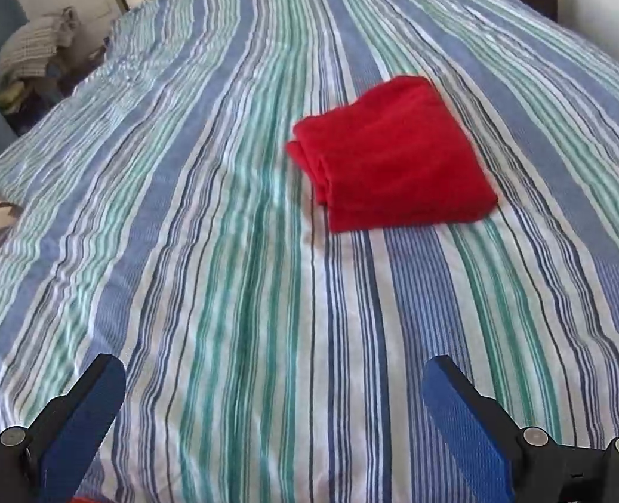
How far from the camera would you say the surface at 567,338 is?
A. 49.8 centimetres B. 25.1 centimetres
B.
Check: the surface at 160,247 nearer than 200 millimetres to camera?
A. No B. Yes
A.
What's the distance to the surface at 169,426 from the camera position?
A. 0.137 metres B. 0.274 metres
B.
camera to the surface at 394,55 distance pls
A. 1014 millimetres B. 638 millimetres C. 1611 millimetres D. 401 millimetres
B.
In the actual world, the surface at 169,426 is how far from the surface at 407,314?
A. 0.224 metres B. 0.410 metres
A.
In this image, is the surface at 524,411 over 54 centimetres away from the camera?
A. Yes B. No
B.
